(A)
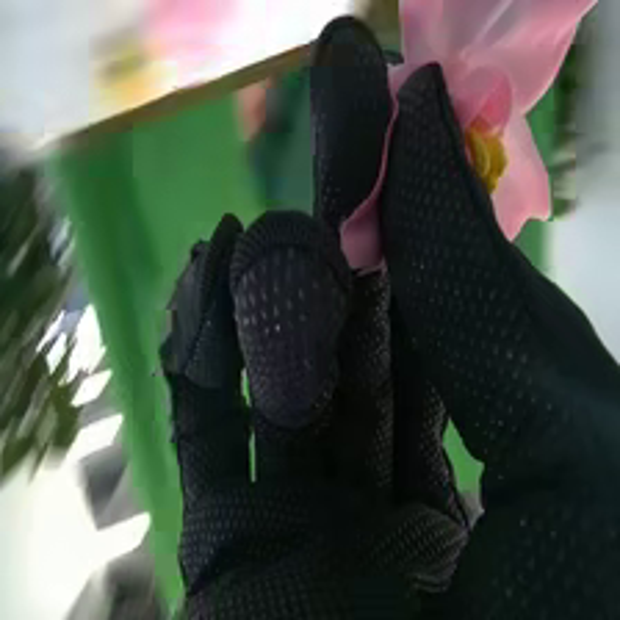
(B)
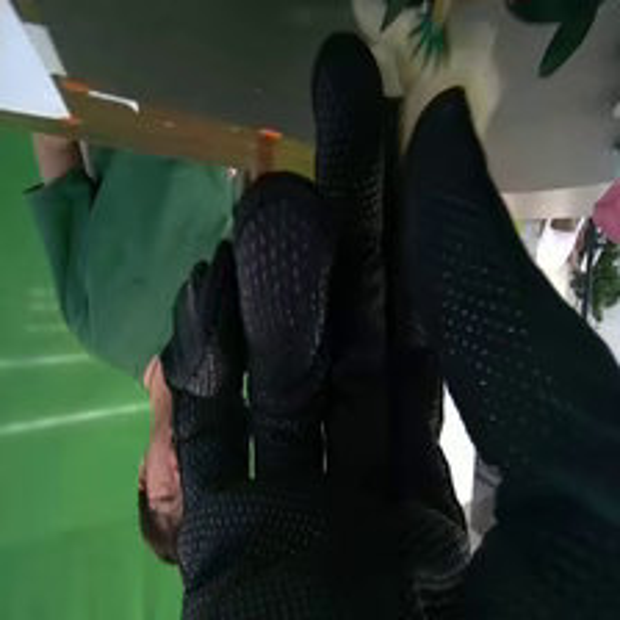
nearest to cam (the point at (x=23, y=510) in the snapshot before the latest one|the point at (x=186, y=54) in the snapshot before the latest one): The point at (x=186, y=54) in the snapshot before the latest one.
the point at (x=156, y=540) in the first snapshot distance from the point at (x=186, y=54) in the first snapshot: 4.7 ft.
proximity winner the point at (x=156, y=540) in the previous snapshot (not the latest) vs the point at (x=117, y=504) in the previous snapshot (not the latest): The point at (x=156, y=540) in the previous snapshot (not the latest).
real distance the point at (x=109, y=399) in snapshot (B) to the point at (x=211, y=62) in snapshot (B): 3.5 ft.
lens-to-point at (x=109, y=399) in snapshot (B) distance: 3.2 ft.
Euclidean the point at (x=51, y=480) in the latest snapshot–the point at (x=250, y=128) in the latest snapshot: 3.6 ft.
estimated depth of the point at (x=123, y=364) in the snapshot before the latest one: 4.1 ft.
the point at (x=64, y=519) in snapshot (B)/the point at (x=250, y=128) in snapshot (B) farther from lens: The point at (x=64, y=519) in snapshot (B).
